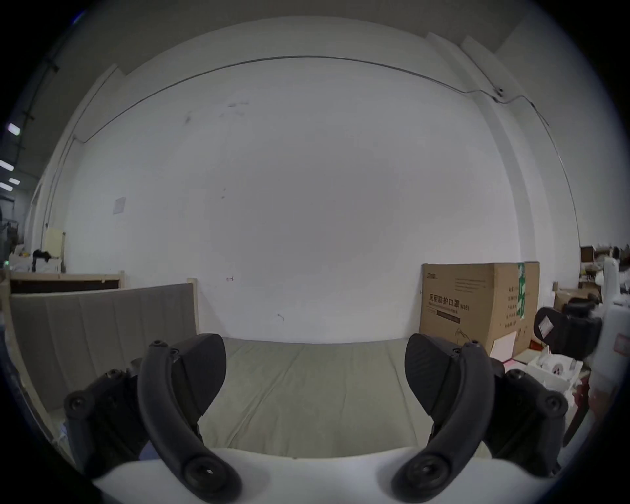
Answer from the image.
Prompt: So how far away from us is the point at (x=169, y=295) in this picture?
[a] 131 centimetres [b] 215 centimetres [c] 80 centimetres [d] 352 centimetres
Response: c

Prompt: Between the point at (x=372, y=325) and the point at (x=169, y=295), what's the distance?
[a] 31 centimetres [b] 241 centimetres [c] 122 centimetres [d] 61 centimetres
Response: c

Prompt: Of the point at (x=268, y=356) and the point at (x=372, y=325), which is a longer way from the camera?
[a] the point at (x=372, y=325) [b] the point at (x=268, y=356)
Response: a

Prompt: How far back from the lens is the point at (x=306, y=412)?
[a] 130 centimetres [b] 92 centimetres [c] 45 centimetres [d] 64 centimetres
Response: c

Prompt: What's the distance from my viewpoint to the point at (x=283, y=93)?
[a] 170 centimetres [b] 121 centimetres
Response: b

